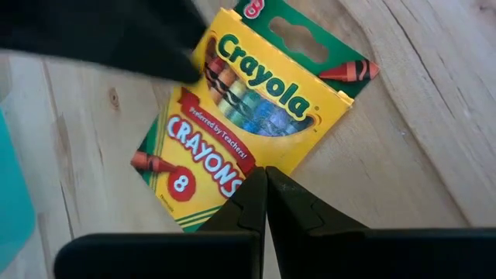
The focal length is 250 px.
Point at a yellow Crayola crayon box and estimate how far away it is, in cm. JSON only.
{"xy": [243, 121], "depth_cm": 11.2}
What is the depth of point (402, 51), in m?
0.10
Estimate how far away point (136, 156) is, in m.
0.14
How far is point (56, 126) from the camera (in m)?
0.20
